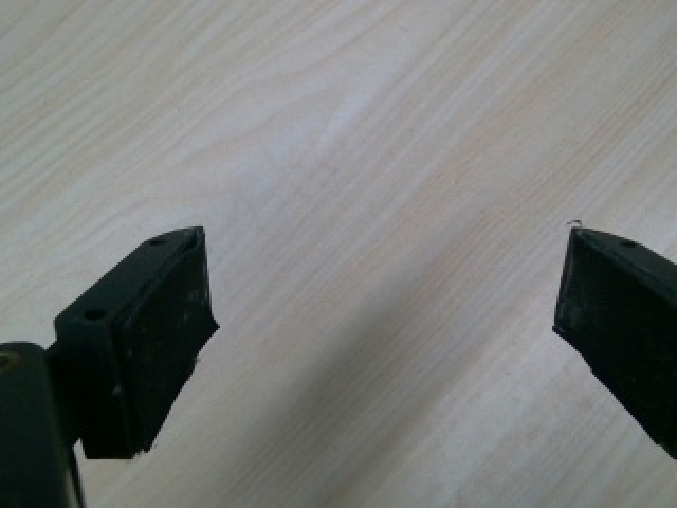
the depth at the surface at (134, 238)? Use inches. ~6.8in.
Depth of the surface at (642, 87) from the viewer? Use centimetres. ~18.1cm.
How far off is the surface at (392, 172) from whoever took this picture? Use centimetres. ~17.5cm.
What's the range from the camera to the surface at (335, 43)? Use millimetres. ~189mm.
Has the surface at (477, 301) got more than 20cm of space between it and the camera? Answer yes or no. No.
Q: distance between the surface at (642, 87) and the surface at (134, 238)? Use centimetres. ~20.8cm.
